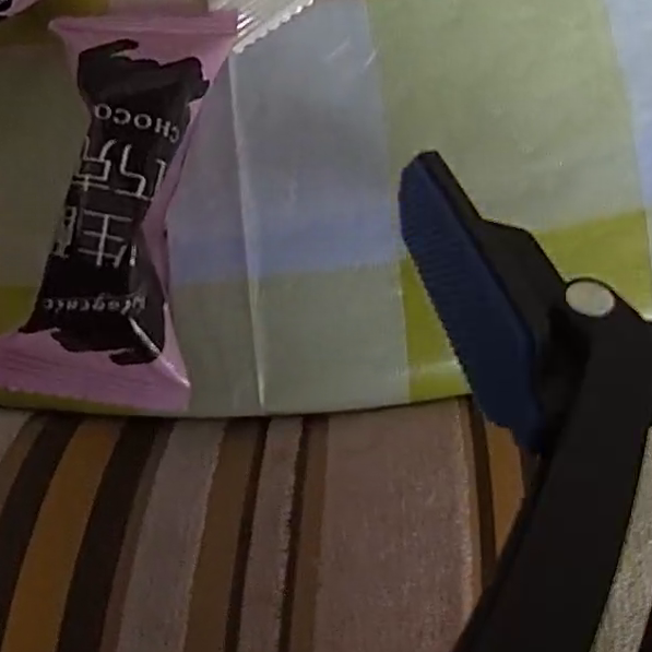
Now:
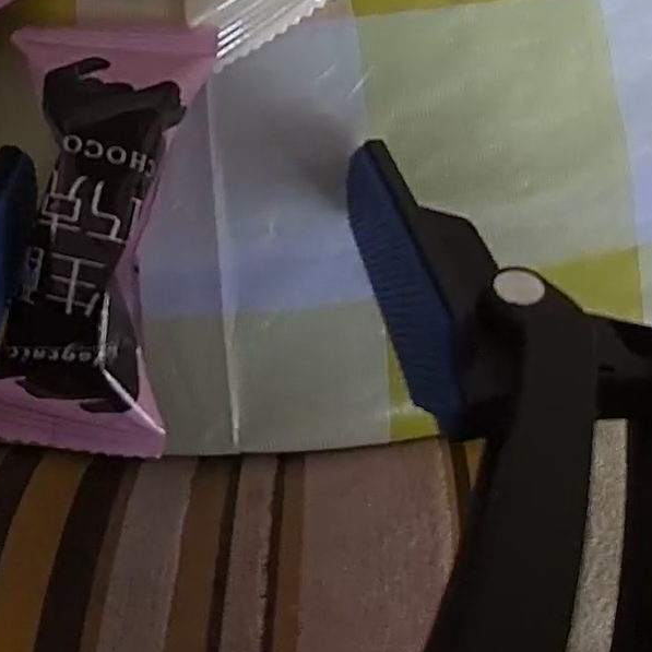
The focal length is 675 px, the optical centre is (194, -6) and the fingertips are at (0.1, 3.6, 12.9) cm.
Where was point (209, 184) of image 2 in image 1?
[233, 154]
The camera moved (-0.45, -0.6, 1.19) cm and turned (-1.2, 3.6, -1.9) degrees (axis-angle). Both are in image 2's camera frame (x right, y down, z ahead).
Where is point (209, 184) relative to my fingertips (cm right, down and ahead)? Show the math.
In image 1: (233, 154)
Lens distortion: small
Corrected for the turn = (233, 154) rotated by (1.2, -3.6, 1.9) degrees = (185, 139)
Disparity in y = 139 - 184 = -45 px
Pixels from centre = 139 - (-6) = 145 px
Depth = (focal length × move down - pixels from centre × move ahead) / disparity = (675 × (-0.6) - 145 × 1.19) / (-45) = (-405 - 172.55) / (-45) = -577.55 / (-45) = 12.8 cm
Right of the camera = (x - centre x) × depth / focal length = (209 - 194) × 12.8 / 675 = 0.3 cm
Down from the camera = (y - centre y) × depth / focal length = (184 - (-6)) × 12.8 / 675 = 3.6 cm
From the fingertips = (right, down, depth) - fingertips = (0.3, 3.6, 12.8) - (0.1, 3.6, 12.9) = (0.2, 0.0, -0.1) cm
Would closing now pinch that exact spot? yes
